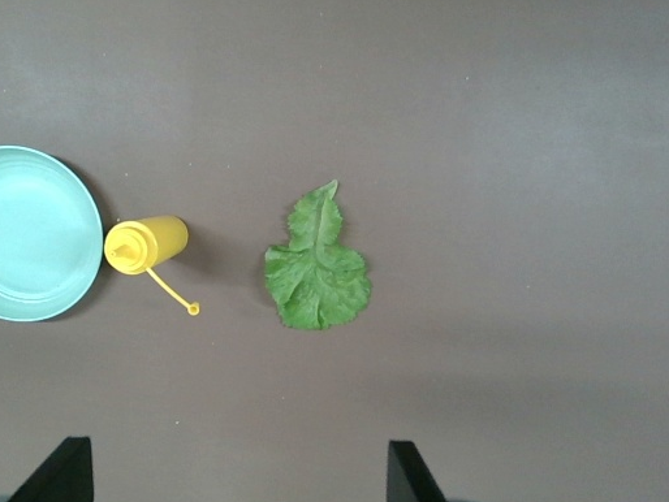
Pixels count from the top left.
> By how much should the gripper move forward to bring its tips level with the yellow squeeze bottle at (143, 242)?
0.28 metres
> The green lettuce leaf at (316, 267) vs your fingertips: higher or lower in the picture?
higher
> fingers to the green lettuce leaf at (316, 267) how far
0.41 metres
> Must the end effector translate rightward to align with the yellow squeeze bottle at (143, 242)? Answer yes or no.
no
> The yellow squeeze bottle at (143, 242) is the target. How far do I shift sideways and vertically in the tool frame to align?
left 0.10 metres and up 0.05 metres
